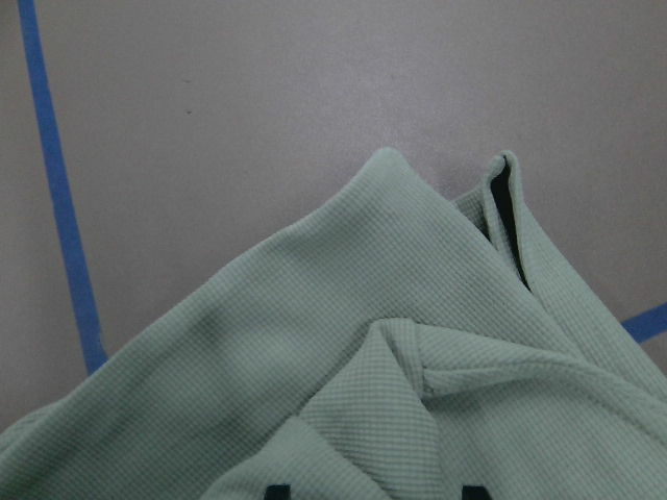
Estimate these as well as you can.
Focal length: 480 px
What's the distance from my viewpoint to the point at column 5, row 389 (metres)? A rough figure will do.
about 0.21 m
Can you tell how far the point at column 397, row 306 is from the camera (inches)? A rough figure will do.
about 8 in
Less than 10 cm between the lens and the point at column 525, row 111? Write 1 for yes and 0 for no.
0
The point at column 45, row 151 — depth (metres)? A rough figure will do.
about 0.26 m
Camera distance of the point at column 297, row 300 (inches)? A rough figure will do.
about 8 in
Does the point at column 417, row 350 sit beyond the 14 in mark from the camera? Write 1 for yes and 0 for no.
0
